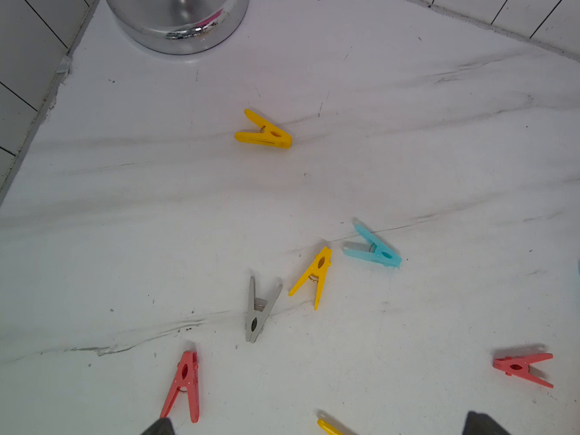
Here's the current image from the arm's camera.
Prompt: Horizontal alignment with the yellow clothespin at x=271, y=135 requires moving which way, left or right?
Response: Left

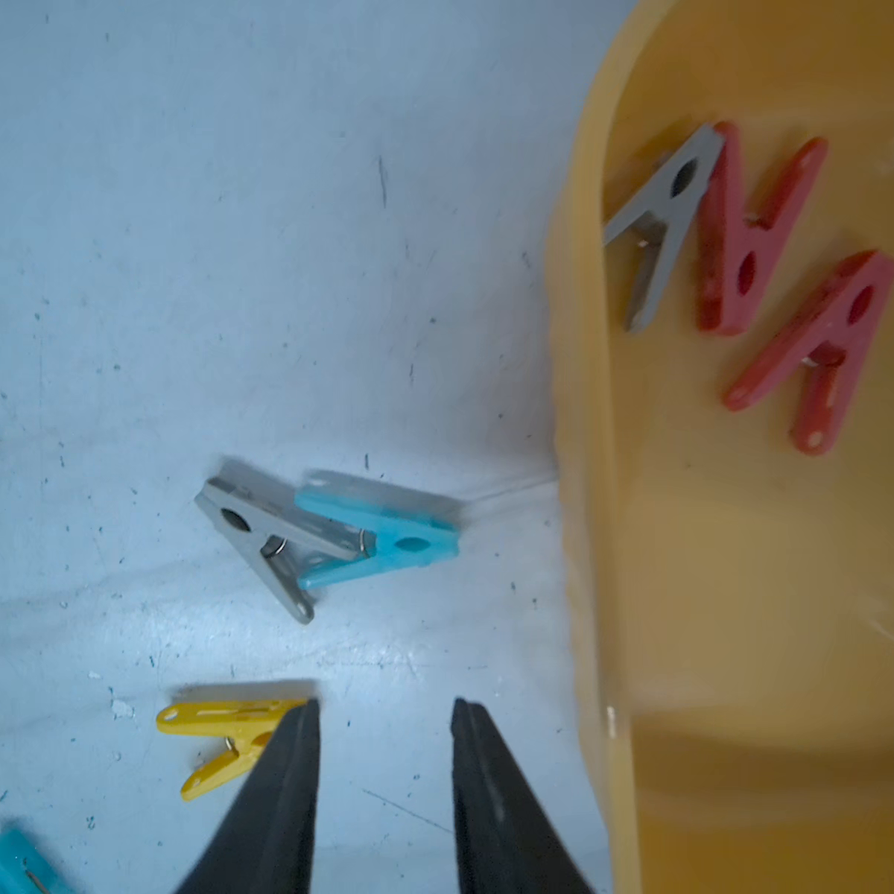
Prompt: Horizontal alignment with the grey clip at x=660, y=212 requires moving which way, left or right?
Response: Right

